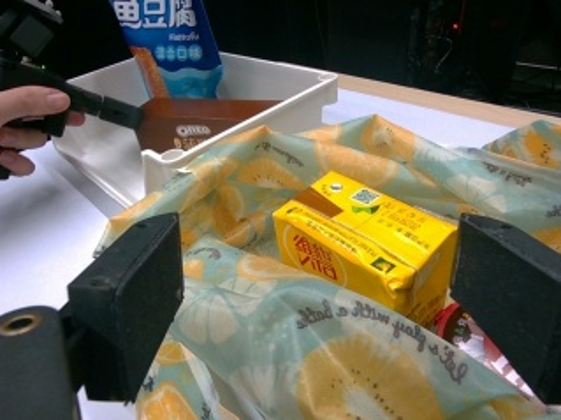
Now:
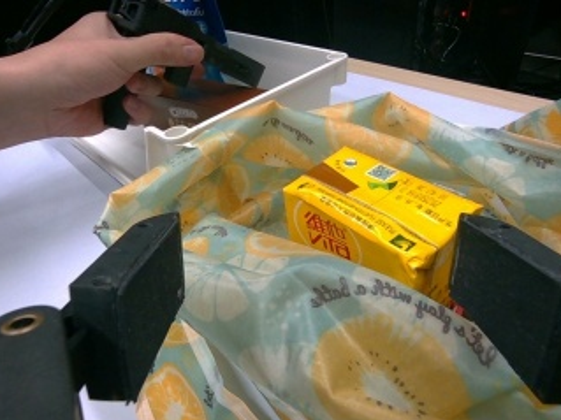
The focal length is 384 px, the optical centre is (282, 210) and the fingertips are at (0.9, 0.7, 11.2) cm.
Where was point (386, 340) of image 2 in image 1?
[366, 358]
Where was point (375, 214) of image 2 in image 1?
[358, 238]
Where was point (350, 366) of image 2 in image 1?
[333, 384]
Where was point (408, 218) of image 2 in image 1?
[389, 241]
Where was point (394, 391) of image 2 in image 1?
[375, 406]
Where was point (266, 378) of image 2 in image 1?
[255, 396]
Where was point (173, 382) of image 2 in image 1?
[171, 399]
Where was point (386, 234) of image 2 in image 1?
[367, 257]
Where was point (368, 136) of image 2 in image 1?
[356, 157]
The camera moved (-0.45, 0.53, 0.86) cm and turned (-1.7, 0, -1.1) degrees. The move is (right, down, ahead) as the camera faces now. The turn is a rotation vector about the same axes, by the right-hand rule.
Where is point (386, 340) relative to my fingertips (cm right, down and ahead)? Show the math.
Same point in image 1: (366, 358)
Lens distortion: small
Corrected for the turn = (366, 358) rotated by (1.7, 0, 1.1) degrees = (362, 347)
Shift in x = 362 - 386 = -24 px
Pixels from centre = 362 - 282 = 80 px
Depth = (focal length · move right - pixels from centre · move ahead) / shift = (384 · (-0.45) - 80 · 0.86) / (-24) = (-172.8 - 68.8) / (-24) = -241.6 / (-24) = 10.1 cm
Right of the camera = (x - centre x) · depth / focal length = (386 - 282) · 10.1 / 384 = 2.7 cm
Down from the camera = (y - centre y) · depth / focal length = (340 - 210) · 10.1 / 384 = 3.4 cm
From the fingertips = (right, down, depth) - fingertips = (2.7, 3.4, 10.1) - (0.9, 0.7, 11.2) = (1.8, 2.7, -1.1) cm
Between the fingers? no
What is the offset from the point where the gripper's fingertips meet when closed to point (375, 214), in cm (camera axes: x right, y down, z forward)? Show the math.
Same point in image 1: (358, 238)
Lens distortion: small
Corrected for the turn = (358, 238) rotated by (1.7, 0, 1.1) degrees = (357, 228)
Shift in x = 357 - 375 = -18 px
Pixels from centre = 357 - 282 = 75 px
Depth = (focal length · move right - pixels from centre · move ahead) / shift = (384 · (-0.45) - 75 · 0.86) / (-18) = (-172.8 - 64.5) / (-18) = -237.3 / (-18) = 13.2 cm
Right of the camera = (x - centre x) · depth / focal length = (375 - 282) · 13.2 / 384 = 3.2 cm
Down from the camera = (y - centre y) · depth / focal length = (214 - 210) · 13.2 / 384 = 0.1 cm
From the fingertips = (right, down, depth) - fingertips = (3.2, 0.1, 13.2) - (0.9, 0.7, 11.2) = (2.3, -0.6, 2.0) cm
Between the fingers? no
